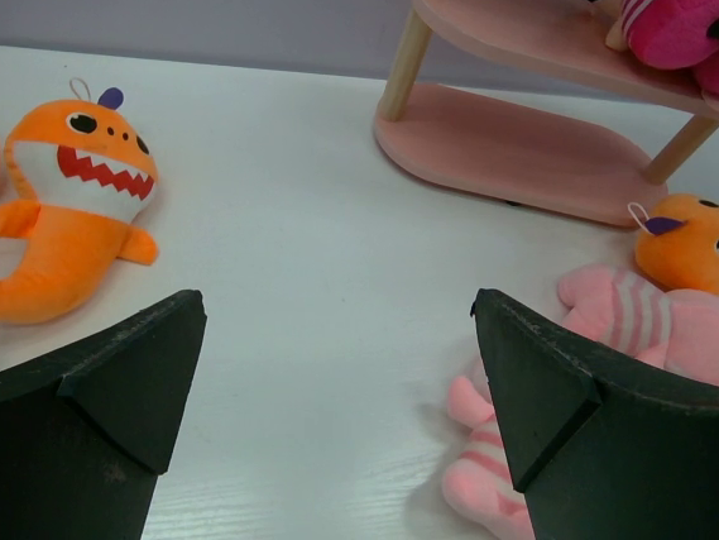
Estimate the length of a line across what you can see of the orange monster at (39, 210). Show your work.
True size: about 14.4 cm
Opposite edges: (6, 142), (83, 301)
Size in pixels = sqrt((83 - 6)^2 + (301 - 142)^2) = 177 px
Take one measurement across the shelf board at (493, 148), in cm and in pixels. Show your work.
True size: about 39.0 cm
Opposite edges: (375, 119), (666, 191)
Size in pixels = sqrt((666 - 375)^2 + (191 - 119)^2) = 300 px
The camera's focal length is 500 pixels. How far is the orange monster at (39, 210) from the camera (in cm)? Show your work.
Depth = focal length * true size / size in pixels = 500 * 14.4 / 177 = 40.7 cm
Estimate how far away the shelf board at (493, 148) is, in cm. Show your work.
Depth = focal length * true size / size in pixels = 500 * 39.0 / 300 = 65.0 cm
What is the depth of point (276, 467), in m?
0.37
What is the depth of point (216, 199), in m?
0.52
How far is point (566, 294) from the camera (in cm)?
50.6
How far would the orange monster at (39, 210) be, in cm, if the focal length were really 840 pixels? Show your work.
Depth = focal length * true size / size in pixels = 840 * 14.4 / 177 = 68.3 cm
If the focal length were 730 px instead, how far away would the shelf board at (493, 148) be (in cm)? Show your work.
Depth = focal length * true size / size in pixels = 730 * 39.0 / 300 = 94.9 cm
